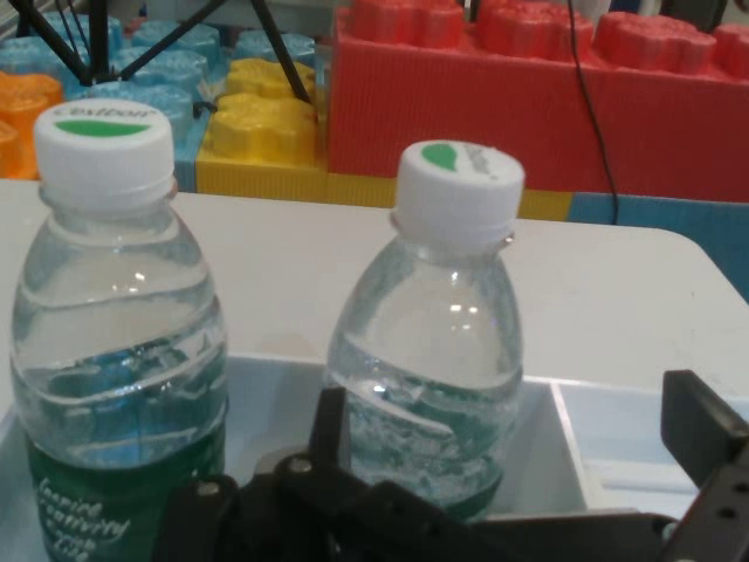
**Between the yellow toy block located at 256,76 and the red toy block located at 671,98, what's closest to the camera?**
The red toy block sits closer.

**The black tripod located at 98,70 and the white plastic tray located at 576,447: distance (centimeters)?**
Best guess: 79.4 cm.

